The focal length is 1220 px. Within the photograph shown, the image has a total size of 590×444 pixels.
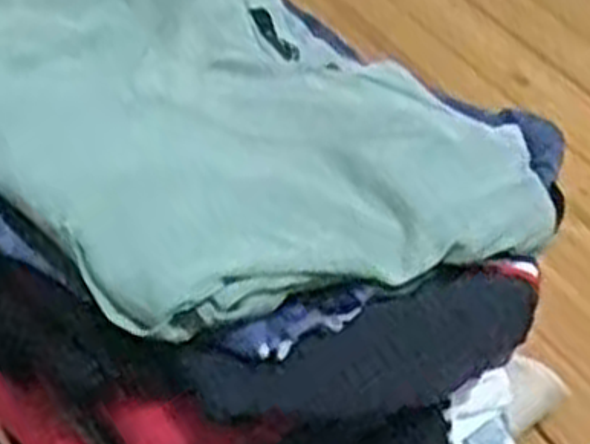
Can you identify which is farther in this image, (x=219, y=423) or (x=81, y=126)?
(x=81, y=126)

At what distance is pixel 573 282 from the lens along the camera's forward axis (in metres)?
0.78

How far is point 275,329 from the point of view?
443 millimetres

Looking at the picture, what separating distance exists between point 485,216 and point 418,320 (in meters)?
0.05

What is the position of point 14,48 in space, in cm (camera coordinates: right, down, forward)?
(-12.9, -7.9, 55.7)

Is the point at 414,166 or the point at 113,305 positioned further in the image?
the point at 414,166

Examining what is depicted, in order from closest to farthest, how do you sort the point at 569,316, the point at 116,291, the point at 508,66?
1. the point at 116,291
2. the point at 569,316
3. the point at 508,66

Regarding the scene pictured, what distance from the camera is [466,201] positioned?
492 mm

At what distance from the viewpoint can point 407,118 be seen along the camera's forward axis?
51.3 cm

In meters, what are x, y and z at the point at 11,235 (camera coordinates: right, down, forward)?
(-0.109, 0.005, 0.464)

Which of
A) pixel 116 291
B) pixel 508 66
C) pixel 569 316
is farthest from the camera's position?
pixel 508 66

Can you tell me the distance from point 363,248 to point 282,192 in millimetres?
38

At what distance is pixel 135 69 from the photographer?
0.57 m

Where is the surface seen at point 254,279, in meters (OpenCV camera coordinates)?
(-0.014, 0.020, 0.433)

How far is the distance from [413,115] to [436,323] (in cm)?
8.9

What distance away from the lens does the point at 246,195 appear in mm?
468

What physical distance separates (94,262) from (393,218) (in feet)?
0.40

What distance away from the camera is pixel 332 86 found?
0.55 meters

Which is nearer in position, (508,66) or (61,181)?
(61,181)

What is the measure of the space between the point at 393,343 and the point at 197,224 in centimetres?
9.3

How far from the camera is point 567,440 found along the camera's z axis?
0.71 metres

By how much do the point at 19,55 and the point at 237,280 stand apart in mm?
190

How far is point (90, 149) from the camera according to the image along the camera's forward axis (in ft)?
1.57
